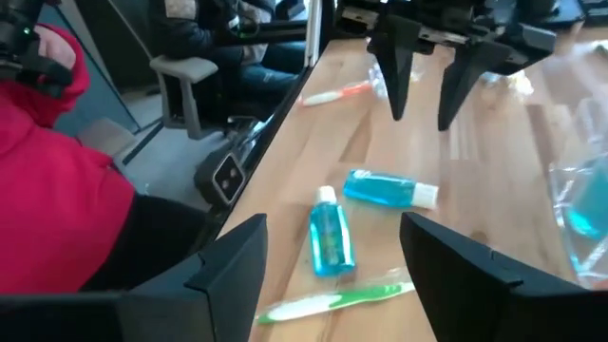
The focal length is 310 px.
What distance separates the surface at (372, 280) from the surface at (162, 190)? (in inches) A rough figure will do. Roughly 63 in.
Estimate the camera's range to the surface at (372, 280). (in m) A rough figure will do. Somewhere near 0.26 m.
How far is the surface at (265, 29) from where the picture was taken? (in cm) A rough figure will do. I'd say 66 cm.
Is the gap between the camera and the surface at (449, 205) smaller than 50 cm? yes
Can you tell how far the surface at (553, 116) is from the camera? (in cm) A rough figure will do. Looks like 36 cm.
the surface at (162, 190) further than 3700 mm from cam no
